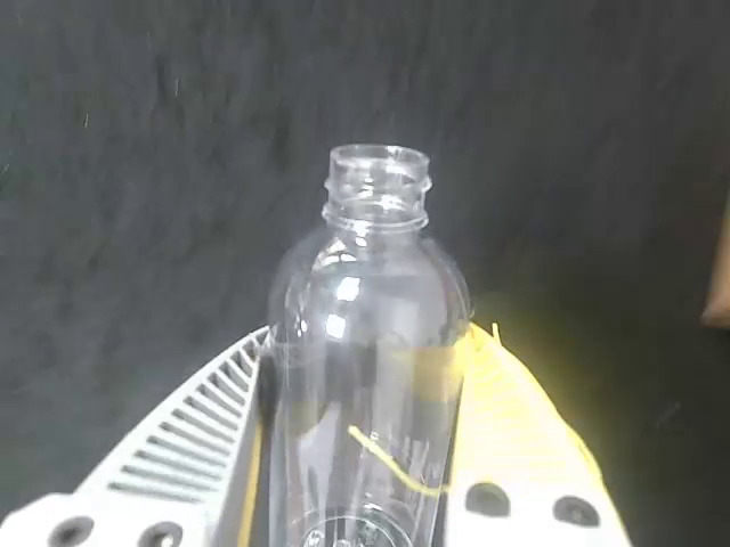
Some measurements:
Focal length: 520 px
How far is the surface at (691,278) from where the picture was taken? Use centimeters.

19.7 centimeters

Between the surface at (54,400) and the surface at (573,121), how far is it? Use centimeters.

25.0 centimeters

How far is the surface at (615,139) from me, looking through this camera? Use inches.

8.0 inches

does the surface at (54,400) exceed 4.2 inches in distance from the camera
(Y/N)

Y

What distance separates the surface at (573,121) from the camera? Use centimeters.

20.7 centimeters

